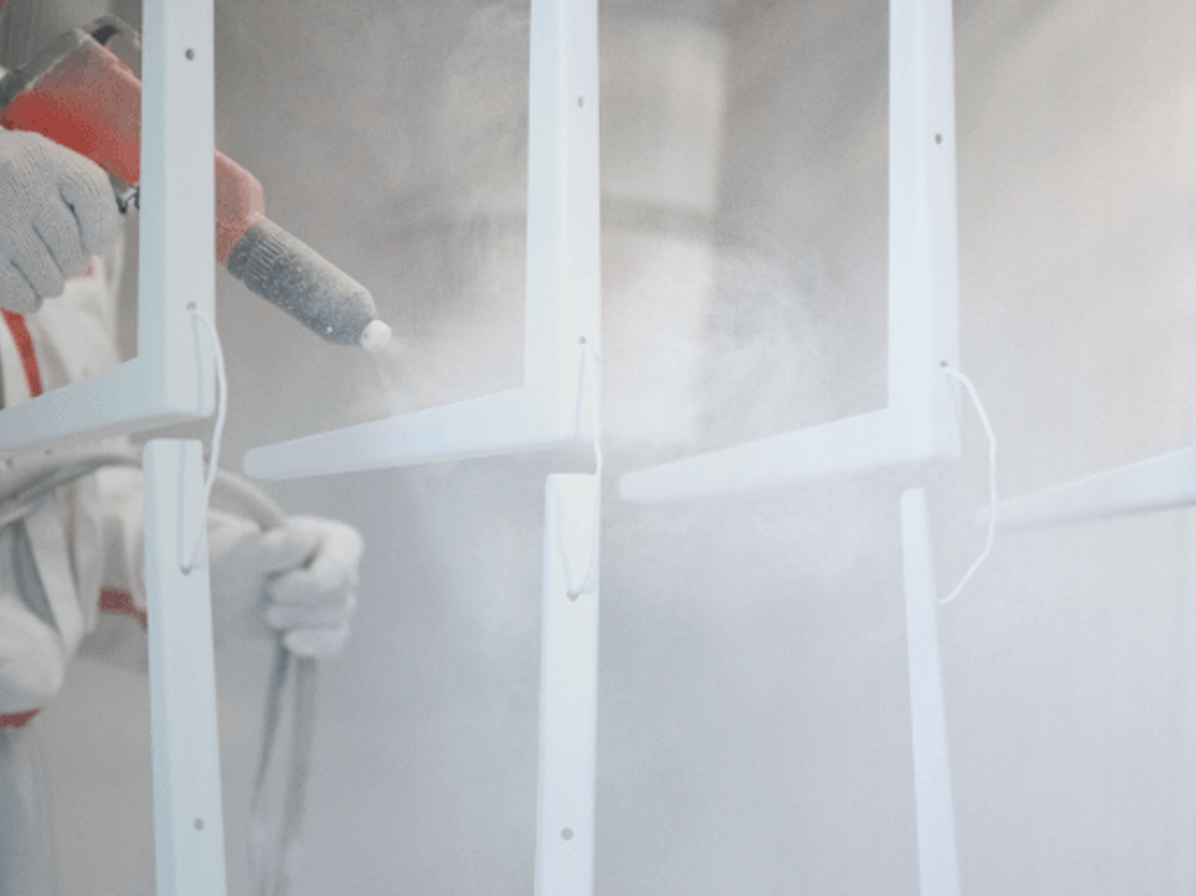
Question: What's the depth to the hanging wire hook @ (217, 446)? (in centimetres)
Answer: 102.1 cm

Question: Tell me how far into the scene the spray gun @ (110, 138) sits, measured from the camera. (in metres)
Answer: 1.121 m

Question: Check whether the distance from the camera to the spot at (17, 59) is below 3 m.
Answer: yes

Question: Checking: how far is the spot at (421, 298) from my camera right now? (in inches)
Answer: 50.3 in

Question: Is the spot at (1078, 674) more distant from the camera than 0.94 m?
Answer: yes

